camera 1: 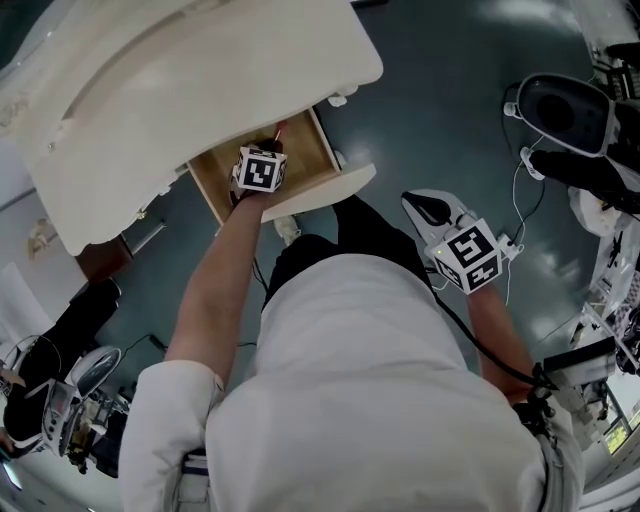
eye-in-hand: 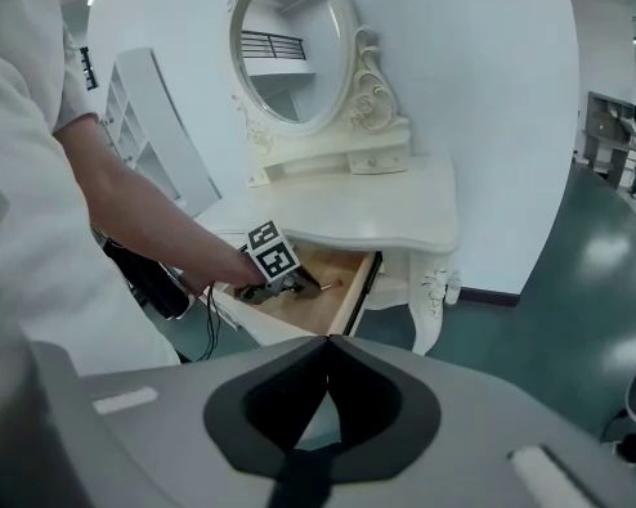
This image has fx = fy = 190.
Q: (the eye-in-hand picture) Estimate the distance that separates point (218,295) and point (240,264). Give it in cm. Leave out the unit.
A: 15.1
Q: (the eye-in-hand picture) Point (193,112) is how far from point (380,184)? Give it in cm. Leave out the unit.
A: 125.5
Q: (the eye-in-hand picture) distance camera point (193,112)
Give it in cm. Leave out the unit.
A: 93.6
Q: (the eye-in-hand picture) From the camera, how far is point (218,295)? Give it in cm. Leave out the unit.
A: 41.8
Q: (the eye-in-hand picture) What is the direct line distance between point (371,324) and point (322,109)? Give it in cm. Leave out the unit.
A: 104.1
